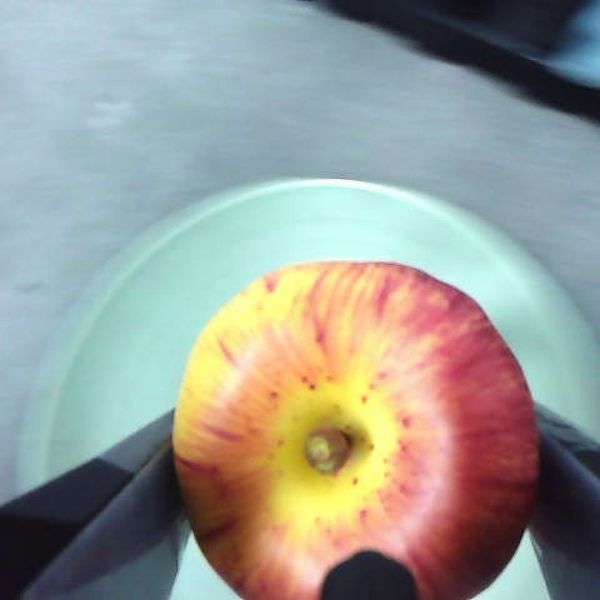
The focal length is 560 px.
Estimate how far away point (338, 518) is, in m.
0.088
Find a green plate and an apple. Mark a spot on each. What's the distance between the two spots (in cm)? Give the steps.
Green plate: at (113, 375), depth ≈ 23.6 cm
Apple: at (354, 415), depth ≈ 9.1 cm
Offset across the image ≈ 10.3 cm
Depth offset = 23.6 − 9.1 = 14.5 cm
Distance = √(offset across the image² + depth offset²) = √(10.3² + 14.5²) = 17.8 cm
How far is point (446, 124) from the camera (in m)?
0.260
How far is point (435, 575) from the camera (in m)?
0.085
